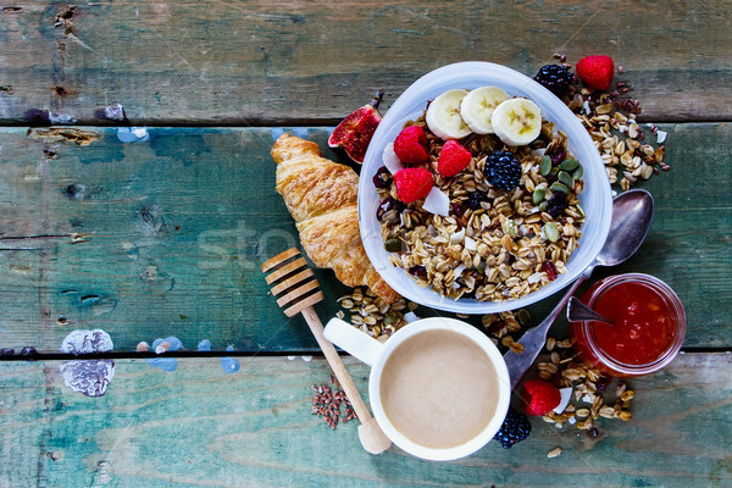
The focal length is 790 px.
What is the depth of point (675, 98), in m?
0.545
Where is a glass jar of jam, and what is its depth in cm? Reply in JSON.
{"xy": [632, 326], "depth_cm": 51.4}
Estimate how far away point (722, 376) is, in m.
0.545
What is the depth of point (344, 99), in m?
0.548
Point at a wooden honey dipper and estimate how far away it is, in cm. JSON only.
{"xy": [301, 301], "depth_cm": 53.3}
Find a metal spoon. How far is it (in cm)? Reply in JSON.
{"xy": [611, 254], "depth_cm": 52.6}
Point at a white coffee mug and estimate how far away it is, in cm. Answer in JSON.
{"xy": [386, 351], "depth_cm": 49.7}
